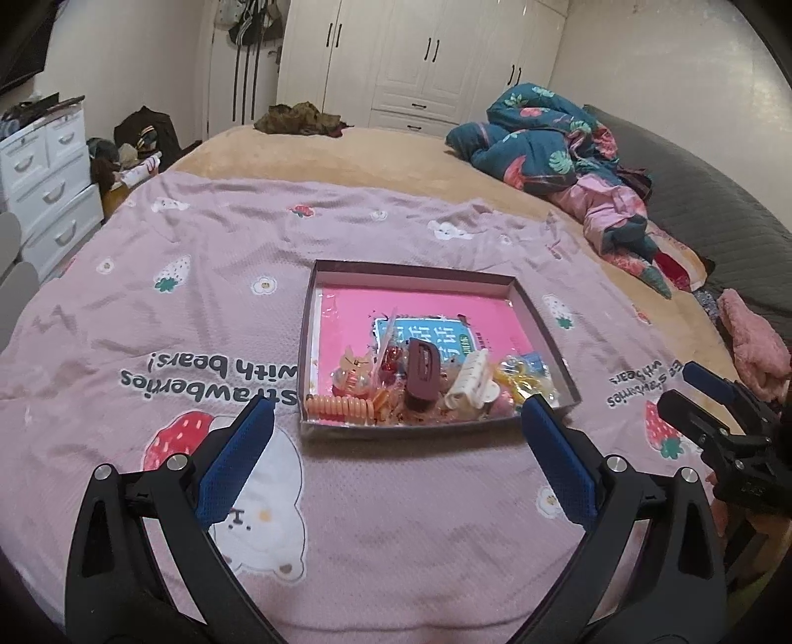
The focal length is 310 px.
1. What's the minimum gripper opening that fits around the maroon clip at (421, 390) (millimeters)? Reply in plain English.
Roughly 32 millimeters.
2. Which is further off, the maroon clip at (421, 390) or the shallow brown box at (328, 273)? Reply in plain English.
The shallow brown box is further away.
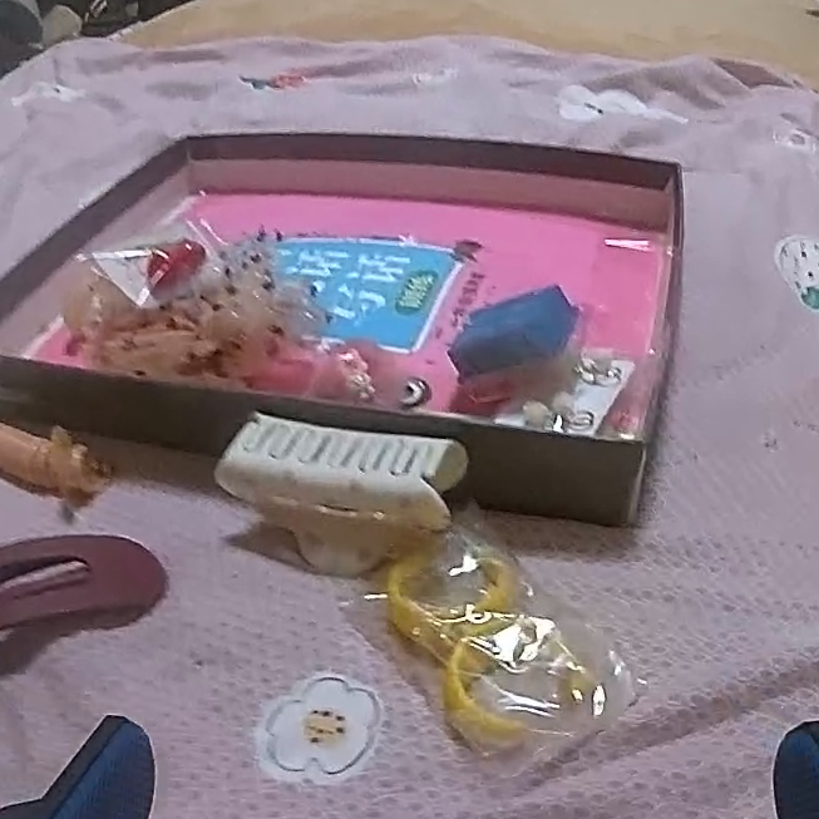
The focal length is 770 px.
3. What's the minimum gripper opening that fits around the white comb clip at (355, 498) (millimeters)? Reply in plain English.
Roughly 46 millimeters.
